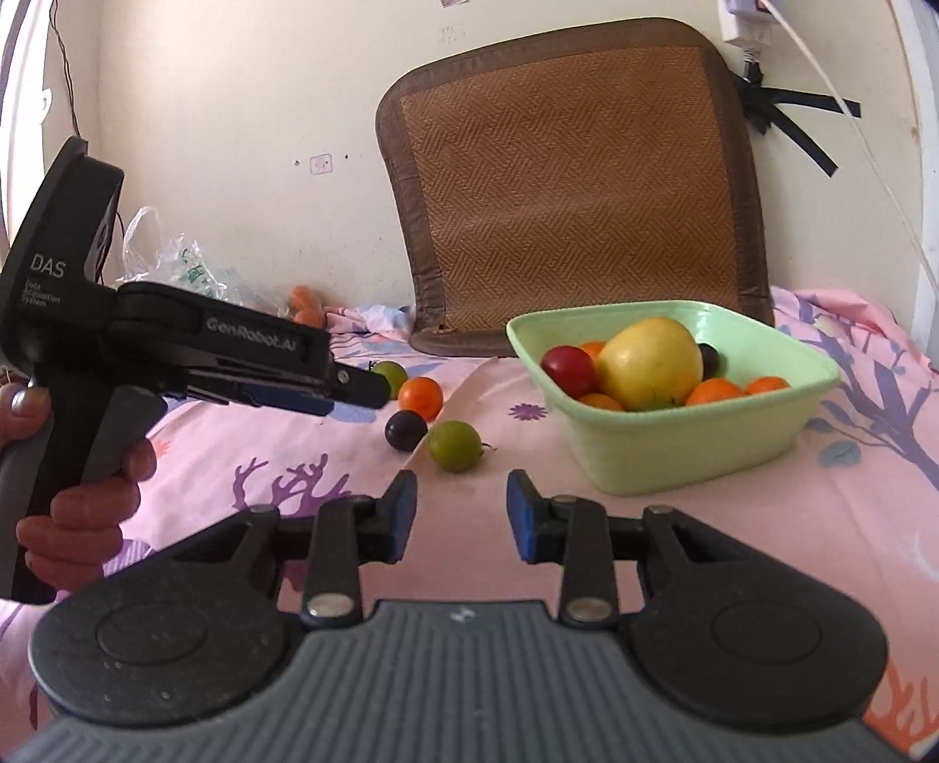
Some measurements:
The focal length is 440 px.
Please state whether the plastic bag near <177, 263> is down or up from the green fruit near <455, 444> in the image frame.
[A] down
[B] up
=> [B] up
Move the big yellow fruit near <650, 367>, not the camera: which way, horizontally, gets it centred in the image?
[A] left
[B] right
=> [A] left
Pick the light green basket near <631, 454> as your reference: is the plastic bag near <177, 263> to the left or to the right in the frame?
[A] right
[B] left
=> [B] left
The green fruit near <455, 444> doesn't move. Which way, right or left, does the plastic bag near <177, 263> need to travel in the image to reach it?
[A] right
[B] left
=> [A] right
